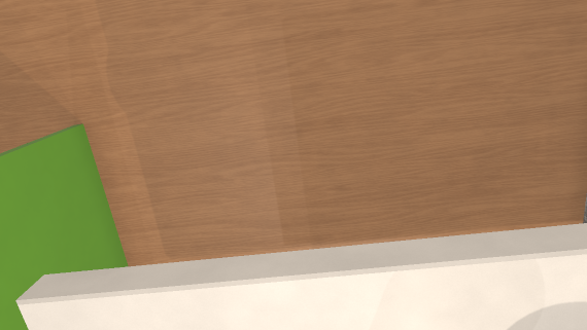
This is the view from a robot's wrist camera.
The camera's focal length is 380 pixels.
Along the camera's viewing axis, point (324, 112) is 0.796 m out.
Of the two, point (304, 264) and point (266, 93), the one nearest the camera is point (304, 264).
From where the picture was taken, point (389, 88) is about 0.775 m away.
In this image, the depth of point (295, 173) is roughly 0.842 m.
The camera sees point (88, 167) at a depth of 0.824 m.
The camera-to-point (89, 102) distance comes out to 0.809 m.
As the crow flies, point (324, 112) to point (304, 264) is 0.598 m.
